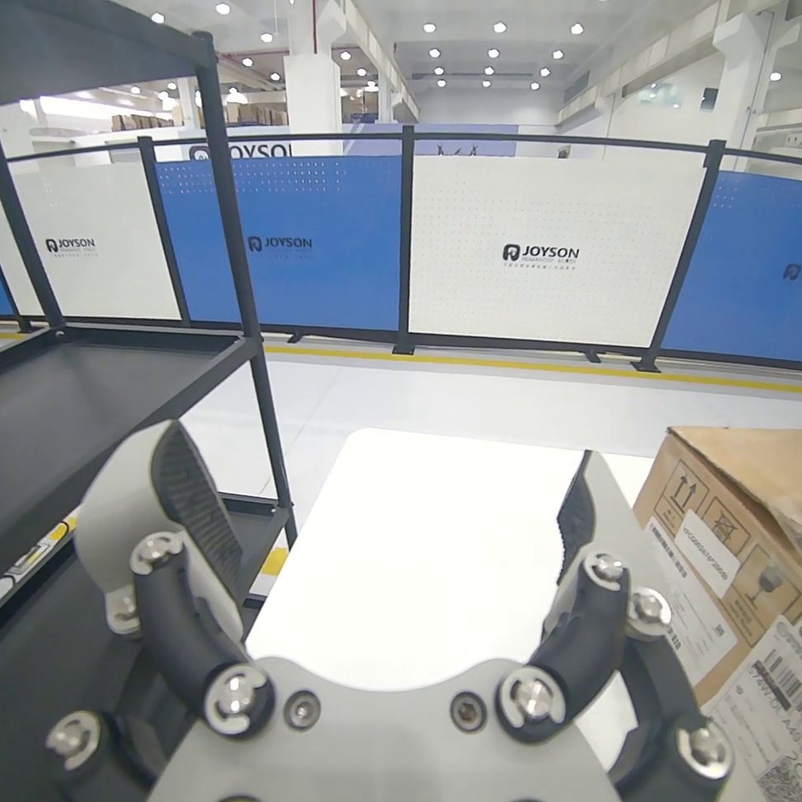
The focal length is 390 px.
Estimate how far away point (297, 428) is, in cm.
179.6
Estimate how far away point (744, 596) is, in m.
0.204
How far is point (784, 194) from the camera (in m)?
1.778
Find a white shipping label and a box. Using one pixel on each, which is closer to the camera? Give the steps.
White shipping label: pixel (702, 637), depth ~ 23.3 cm
Box: pixel (783, 592), depth ~ 18.1 cm
Compare the depths: 18.1 < 23.3
Closer to the camera: box
